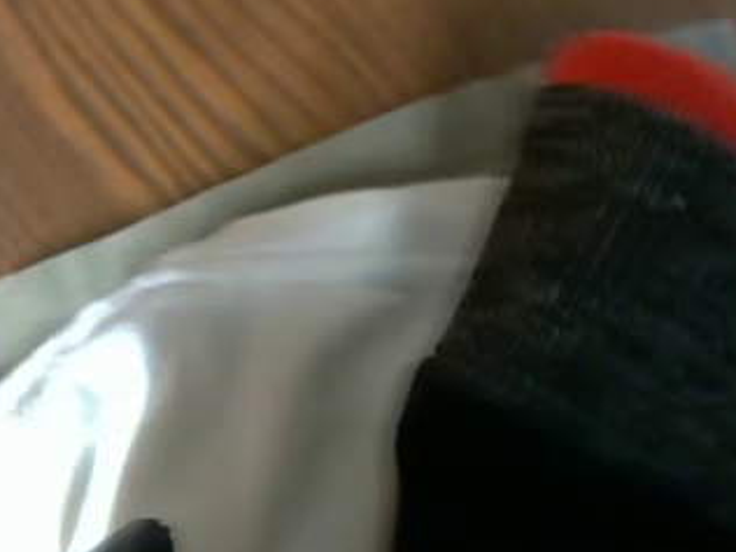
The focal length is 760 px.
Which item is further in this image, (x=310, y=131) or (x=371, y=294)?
(x=310, y=131)

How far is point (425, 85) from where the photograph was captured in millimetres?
238

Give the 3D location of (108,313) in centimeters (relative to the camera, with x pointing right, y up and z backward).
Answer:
(-6.9, -1.0, -20.5)

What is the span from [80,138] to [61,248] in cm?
3.2

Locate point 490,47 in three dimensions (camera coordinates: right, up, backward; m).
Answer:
(0.040, 0.073, -0.243)

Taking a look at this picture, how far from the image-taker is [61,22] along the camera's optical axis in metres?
0.22

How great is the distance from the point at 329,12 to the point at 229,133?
5.0 centimetres

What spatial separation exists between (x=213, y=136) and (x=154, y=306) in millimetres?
54

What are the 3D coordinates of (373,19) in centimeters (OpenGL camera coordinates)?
(0.2, 8.0, -23.8)

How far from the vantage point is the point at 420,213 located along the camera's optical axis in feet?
0.71

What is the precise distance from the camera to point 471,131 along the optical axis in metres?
0.24

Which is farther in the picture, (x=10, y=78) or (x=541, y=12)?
(x=541, y=12)

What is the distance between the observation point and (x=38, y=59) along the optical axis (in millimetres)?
220

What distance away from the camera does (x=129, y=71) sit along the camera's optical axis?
0.22m

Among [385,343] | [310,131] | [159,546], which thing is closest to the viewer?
[159,546]

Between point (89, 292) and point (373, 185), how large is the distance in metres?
0.09

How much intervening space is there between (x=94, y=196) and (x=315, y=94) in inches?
2.80

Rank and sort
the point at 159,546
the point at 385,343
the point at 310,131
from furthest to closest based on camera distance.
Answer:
the point at 310,131, the point at 385,343, the point at 159,546

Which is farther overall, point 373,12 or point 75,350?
point 373,12

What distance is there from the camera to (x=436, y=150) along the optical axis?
23.3 centimetres

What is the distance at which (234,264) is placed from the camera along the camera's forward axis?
0.21 m

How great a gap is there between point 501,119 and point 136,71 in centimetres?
11.1

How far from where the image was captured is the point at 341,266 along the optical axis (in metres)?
0.21
